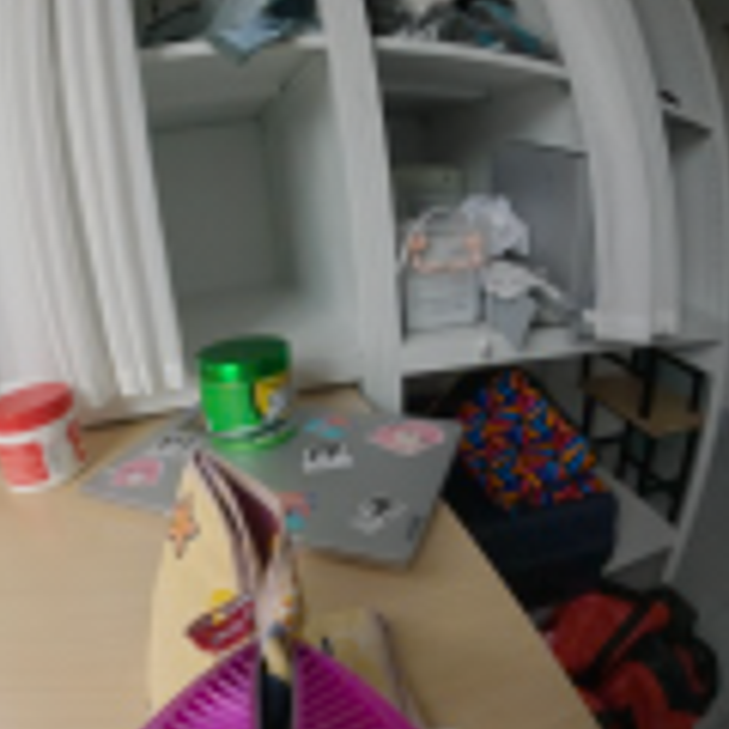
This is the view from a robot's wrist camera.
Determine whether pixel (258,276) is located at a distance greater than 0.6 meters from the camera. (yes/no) yes
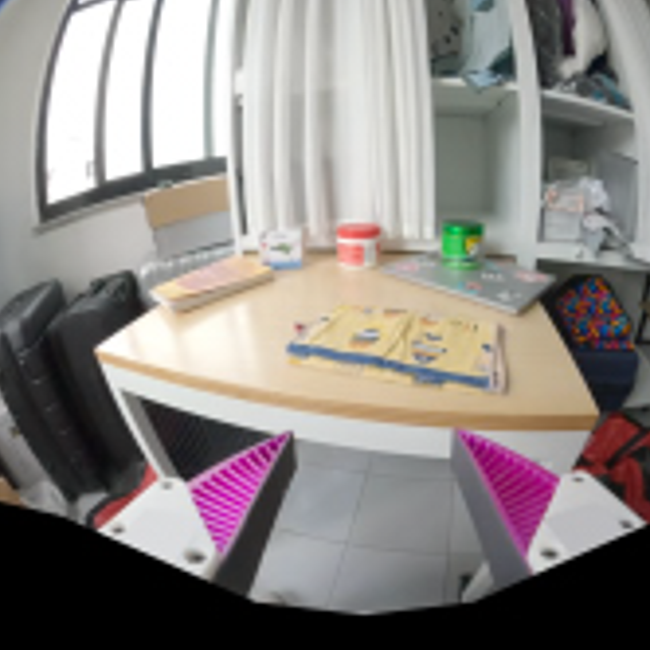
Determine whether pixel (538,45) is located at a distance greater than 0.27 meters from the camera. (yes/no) yes
